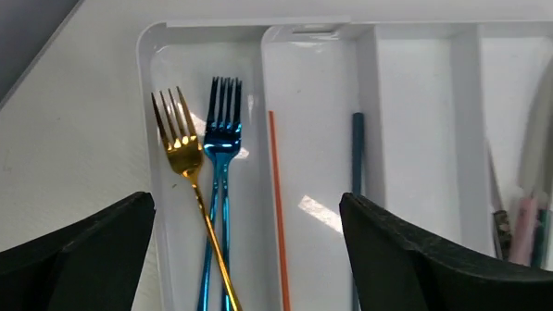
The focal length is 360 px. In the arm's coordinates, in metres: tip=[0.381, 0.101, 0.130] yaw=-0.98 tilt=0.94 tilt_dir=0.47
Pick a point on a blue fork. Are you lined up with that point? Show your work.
Blue fork: at (221, 145)
Where the gripper would land if lowered straight down: (226, 189)
Gap right in the image: about -0.004 m
Gap up in the image: about 0.030 m
Image right, in the arm's axes = (cos(yaw), sin(yaw)) = (cos(-0.98), sin(-0.98)) = (0.557, -0.830)
Image up, in the arm's axes = (-sin(yaw), cos(yaw)) = (0.830, 0.557)
Move = gap right * image right + gap up * image up = -0.004 * (0.557, -0.830) + 0.030 * (0.830, 0.557) = (0.023, 0.020) m
Goal = tip + move = (0.381, 0.101) + (0.023, 0.020) = (0.404, 0.121) m
Distance to move = sqrt(0.023^2 + 0.020^2) = 0.030 m
Lined up (within 0.02 m)? 0.030 >= 0.02, so no
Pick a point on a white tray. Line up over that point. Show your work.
White tray: at (211, 25)
Where the gripper would land if lowered straight down: (226, 189)
Gap right in the image: about -0.012 m
Gap up in the image: about 0.100 m
Image right, in the arm's axes = (cos(yaw), sin(yaw)) = (cos(-0.98), sin(-0.98)) = (0.557, -0.830)
Image up, in the arm's axes = (-sin(yaw), cos(yaw)) = (0.830, 0.557)
Move = gap right * image right + gap up * image up = -0.012 * (0.557, -0.830) + 0.100 * (0.830, 0.557) = (0.076, 0.066) m
Goal = tip + move = (0.381, 0.101) + (0.076, 0.066) = (0.457, 0.167) m
Distance to move = sqrt(0.076^2 + 0.066^2) = 0.101 m
Lined up before moving (within 0.02 m)? 0.101 >= 0.02, so no
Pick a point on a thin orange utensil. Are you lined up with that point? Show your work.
Thin orange utensil: at (280, 239)
Where the gripper would land if lowered straight down: (226, 189)
Gap right in the image: about 0.038 m
Gap up in the image: about -0.036 m
Image right, in the arm's axes = (cos(yaw), sin(yaw)) = (cos(-0.98), sin(-0.98)) = (0.557, -0.830)
Image up, in the arm's axes = (-sin(yaw), cos(yaw)) = (0.830, 0.557)
Move = gap right * image right + gap up * image up = 0.038 * (0.557, -0.830) + (-0.036) * (0.830, 0.557) = (-0.009, -0.052) m
Goal = tip + move = (0.381, 0.101) + (-0.009, -0.052) = (0.372, 0.049) m
Distance to move = sqrt((-0.009)^2 + (-0.052)^2) = 0.053 m
Lined up (within 0.02 m)? 0.053 >= 0.02, so no
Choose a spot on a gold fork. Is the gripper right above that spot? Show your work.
Gold fork: at (203, 211)
Where the gripper would land if lowered straight down: (226, 189)
Gap right in the image: about -0.016 m
Gap up in the image: about -0.015 m
Image right, in the arm's axes = (cos(yaw), sin(yaw)) = (cos(-0.98), sin(-0.98)) = (0.557, -0.830)
Image up, in the arm's axes = (-sin(yaw), cos(yaw)) = (0.830, 0.557)
Move = gap right * image right + gap up * image up = -0.016 * (0.557, -0.830) + (-0.015) * (0.830, 0.557) = (-0.021, 0.005) m
Goal = tip + move = (0.381, 0.101) + (-0.021, 0.005) = (0.360, 0.106) m
Distance to move = sqrt((-0.021)^2 + 0.005^2) = 0.022 m
Lined up (within 0.02 m)? 0.022 >= 0.02, so no
